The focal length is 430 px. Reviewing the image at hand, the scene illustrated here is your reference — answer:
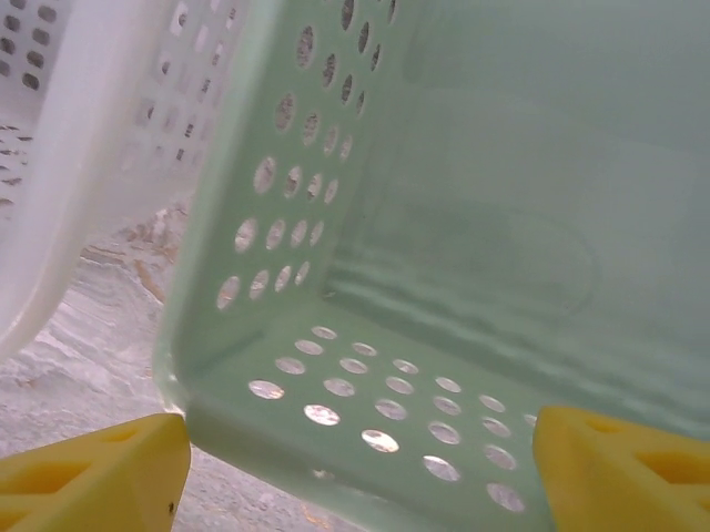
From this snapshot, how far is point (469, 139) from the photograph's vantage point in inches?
5.96

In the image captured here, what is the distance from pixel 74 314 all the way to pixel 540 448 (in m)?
0.200

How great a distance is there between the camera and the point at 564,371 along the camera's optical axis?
153 mm

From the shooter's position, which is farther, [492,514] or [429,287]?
[429,287]

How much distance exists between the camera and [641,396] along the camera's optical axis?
148 mm

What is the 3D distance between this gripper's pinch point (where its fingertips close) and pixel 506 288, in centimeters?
8.5

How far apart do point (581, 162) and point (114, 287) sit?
0.194 m

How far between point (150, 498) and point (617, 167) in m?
0.158

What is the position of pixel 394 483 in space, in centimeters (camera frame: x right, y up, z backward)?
(0.7, -4.2, -8.2)

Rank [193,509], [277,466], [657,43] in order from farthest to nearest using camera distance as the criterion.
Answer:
1. [193,509]
2. [657,43]
3. [277,466]

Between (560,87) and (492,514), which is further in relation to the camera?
(560,87)

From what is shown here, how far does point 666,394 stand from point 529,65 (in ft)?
0.395

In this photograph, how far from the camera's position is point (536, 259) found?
151mm

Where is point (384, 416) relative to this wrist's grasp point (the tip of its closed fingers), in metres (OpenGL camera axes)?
(0.006, 0.000, -0.009)

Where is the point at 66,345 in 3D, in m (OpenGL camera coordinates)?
(-0.136, -0.037, -0.201)

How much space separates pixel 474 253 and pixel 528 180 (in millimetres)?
31

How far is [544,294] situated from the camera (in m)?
0.152

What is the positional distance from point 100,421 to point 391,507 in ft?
0.580

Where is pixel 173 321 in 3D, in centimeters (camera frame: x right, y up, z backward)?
(-3.8, -1.1, -8.9)

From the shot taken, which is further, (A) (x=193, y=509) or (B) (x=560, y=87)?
(A) (x=193, y=509)

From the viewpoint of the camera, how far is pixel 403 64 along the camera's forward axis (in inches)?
6.02

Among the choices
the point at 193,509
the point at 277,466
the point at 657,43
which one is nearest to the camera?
the point at 277,466

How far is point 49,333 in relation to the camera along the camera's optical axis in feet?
0.664

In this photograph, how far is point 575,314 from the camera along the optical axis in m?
0.150

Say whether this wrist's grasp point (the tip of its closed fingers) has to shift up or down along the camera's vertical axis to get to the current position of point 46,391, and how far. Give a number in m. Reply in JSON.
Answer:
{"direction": "down", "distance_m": 0.025}

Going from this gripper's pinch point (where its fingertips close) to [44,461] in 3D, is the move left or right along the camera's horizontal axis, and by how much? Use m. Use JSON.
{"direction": "left", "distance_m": 0.053}

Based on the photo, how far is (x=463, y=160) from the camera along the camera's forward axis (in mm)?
153
